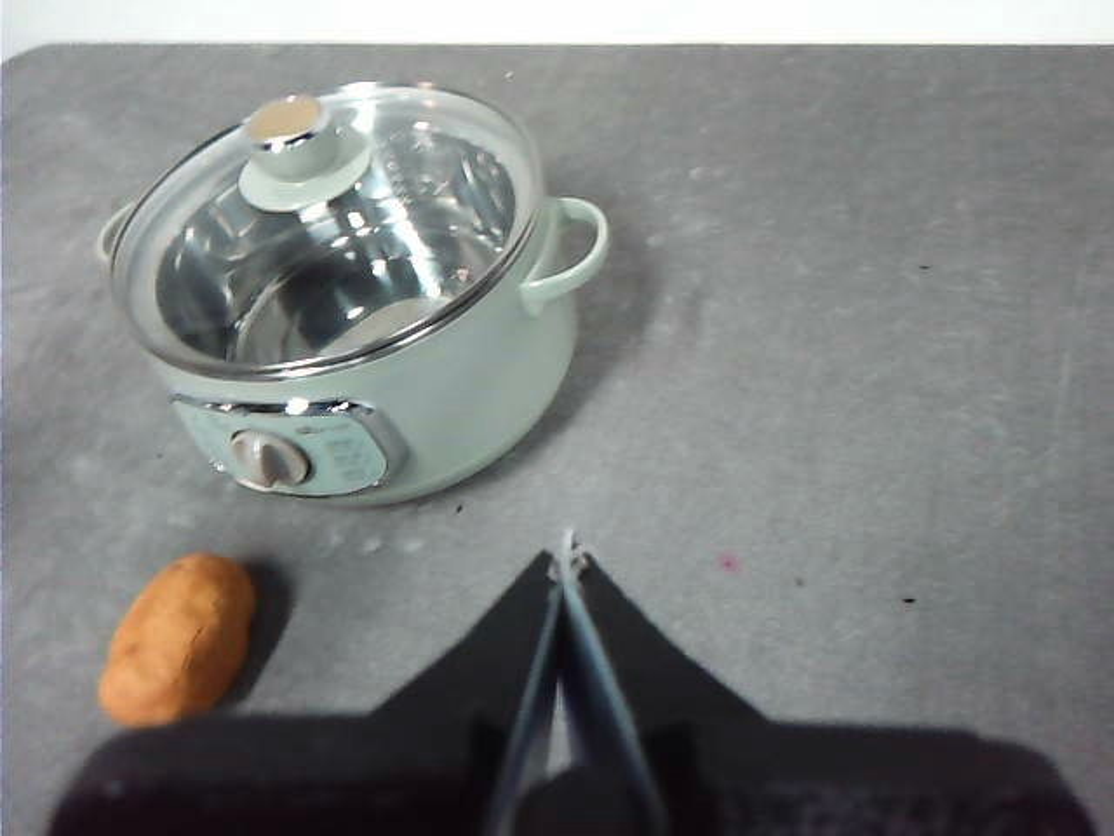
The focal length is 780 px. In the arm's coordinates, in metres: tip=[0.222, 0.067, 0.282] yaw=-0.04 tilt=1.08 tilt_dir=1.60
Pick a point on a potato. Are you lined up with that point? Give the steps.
Potato: at (180, 643)
Going straight down, the gripper lands: below the picture
Gap right in the picture ~ -0.216 m
Gap up in the picture ~ 0.095 m
Picture right, in the arm's axes = (cos(yaw), sin(yaw)) = (cos(-0.04), sin(-0.04)) = (0.999, -0.040)
Picture up, in the arm's axes = (-sin(yaw), cos(yaw)) = (0.040, 0.999)
Move = gap right * picture right + gap up * picture up = -0.216 * (0.999, -0.040) + 0.095 * (0.040, 0.999) = (-0.212, 0.104) m
Target = tip + move = (0.222, 0.067) + (-0.212, 0.104) = (0.010, 0.171) m
Length of the move = sqrt((-0.212)**2 + 0.104**2) = 0.236 m
Lined up (within 0.02 m)? 0.236 >= 0.02, so no
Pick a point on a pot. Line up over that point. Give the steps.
Pot: at (342, 283)
Going straight down, the gripper lands: below the picture
Gap right in the picture ~ -0.183 m
Gap up in the picture ~ 0.346 m
Picture right, in the arm's axes = (cos(yaw), sin(yaw)) = (cos(-0.04), sin(-0.04)) = (0.999, -0.040)
Picture up, in the arm's axes = (-sin(yaw), cos(yaw)) = (0.040, 0.999)
Move = gap right * picture right + gap up * picture up = -0.183 * (0.999, -0.040) + 0.346 * (0.040, 0.999) = (-0.169, 0.353) m
Target = tip + move = (0.222, 0.067) + (-0.169, 0.353) = (0.053, 0.420) m
Length of the move = sqrt((-0.169)**2 + 0.353**2) = 0.391 m
Lined up already (within 0.02 m)? 0.391 >= 0.02, so no
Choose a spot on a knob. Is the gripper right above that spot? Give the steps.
Knob: at (272, 462)
Going straight down, the gripper lands: below the picture
Gap right in the picture ~ -0.171 m
Gap up in the picture ~ 0.168 m
Picture right, in the arm's axes = (cos(yaw), sin(yaw)) = (cos(-0.04), sin(-0.04)) = (0.999, -0.040)
Picture up, in the arm's axes = (-sin(yaw), cos(yaw)) = (0.040, 0.999)
Move = gap right * picture right + gap up * picture up = -0.171 * (0.999, -0.040) + 0.168 * (0.040, 0.999) = (-0.164, 0.175) m
Target = tip + move = (0.222, 0.067) + (-0.164, 0.175) = (0.058, 0.242) m
Length of the move = sqrt((-0.164)**2 + 0.175**2) = 0.240 m
Lined up (within 0.02 m)? 0.240 >= 0.02, so no
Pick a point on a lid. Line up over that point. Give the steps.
Lid: at (342, 222)
Going straight down, the gripper lands: below the picture
Gap right in the picture ~ -0.169 m
Gap up in the picture ~ 0.353 m
Picture right, in the arm's axes = (cos(yaw), sin(yaw)) = (cos(-0.04), sin(-0.04)) = (0.999, -0.040)
Picture up, in the arm's axes = (-sin(yaw), cos(yaw)) = (0.040, 0.999)
Move = gap right * picture right + gap up * picture up = -0.169 * (0.999, -0.040) + 0.353 * (0.040, 0.999) = (-0.155, 0.359) m
Target = tip + move = (0.222, 0.067) + (-0.155, 0.359) = (0.067, 0.426) m
Length of the move = sqrt((-0.155)**2 + 0.359**2) = 0.391 m
Lined up already (within 0.02 m)? 0.391 >= 0.02, so no
